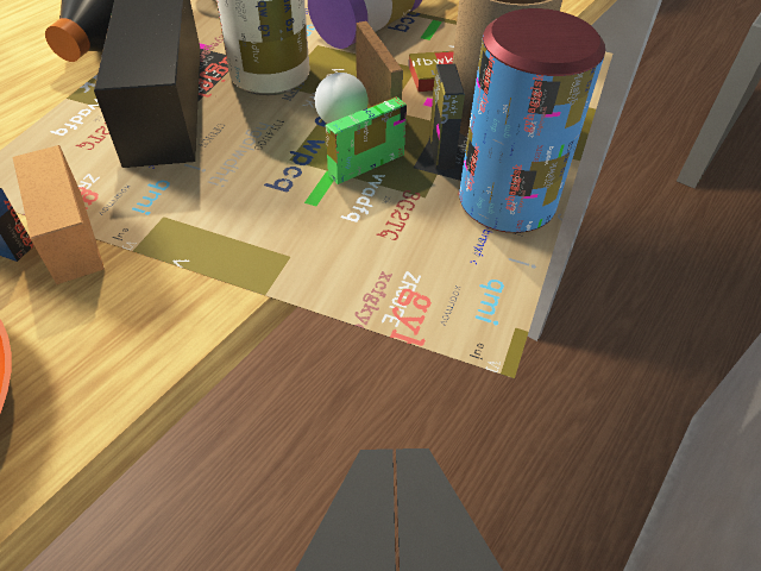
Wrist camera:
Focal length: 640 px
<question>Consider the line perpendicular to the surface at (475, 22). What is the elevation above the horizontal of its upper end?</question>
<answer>0 degrees.</answer>
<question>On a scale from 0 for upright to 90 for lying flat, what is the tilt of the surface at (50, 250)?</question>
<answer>0 degrees.</answer>
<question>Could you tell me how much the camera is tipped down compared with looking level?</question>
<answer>50 degrees.</answer>
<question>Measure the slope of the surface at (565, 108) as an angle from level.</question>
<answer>90 degrees.</answer>
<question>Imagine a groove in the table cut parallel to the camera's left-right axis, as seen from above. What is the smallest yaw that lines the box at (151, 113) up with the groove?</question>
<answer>81 degrees.</answer>
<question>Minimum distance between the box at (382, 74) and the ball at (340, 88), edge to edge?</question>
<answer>0.9 cm.</answer>
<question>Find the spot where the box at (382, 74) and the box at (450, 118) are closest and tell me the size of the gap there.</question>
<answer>2.3 cm.</answer>
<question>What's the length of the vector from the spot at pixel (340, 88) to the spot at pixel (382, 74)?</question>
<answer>3.2 cm.</answer>
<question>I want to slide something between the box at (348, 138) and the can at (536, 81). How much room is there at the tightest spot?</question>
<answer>5.2 cm.</answer>
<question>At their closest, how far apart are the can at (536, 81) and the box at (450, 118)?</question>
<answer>1.5 cm.</answer>
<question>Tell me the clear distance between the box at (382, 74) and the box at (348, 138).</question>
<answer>1.5 cm.</answer>
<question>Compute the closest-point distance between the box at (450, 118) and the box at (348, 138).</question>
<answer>2.1 cm.</answer>
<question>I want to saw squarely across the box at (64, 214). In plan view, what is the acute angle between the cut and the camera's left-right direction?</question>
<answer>28 degrees.</answer>
